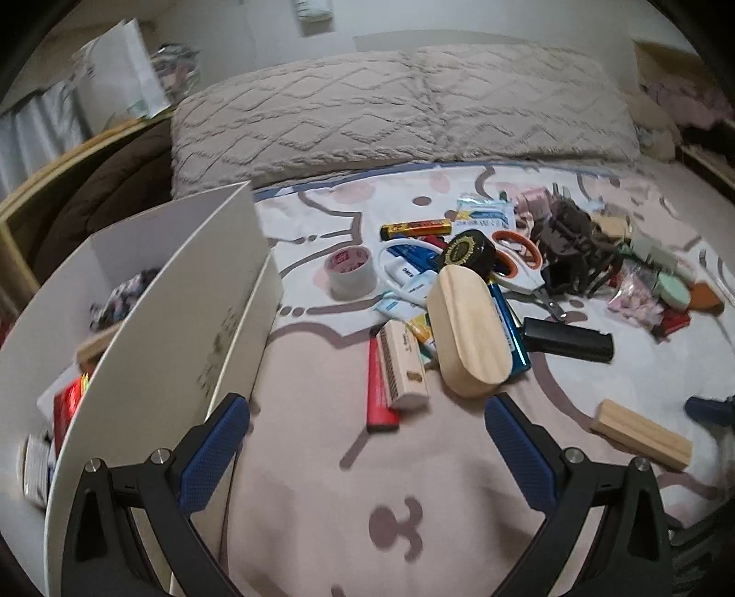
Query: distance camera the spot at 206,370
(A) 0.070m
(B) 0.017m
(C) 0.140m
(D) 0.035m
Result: C
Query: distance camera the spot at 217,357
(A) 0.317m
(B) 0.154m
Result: B
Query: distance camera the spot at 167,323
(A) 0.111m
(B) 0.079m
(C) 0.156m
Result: A
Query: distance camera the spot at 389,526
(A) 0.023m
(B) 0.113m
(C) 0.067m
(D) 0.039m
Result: B
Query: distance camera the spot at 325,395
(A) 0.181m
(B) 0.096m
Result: A
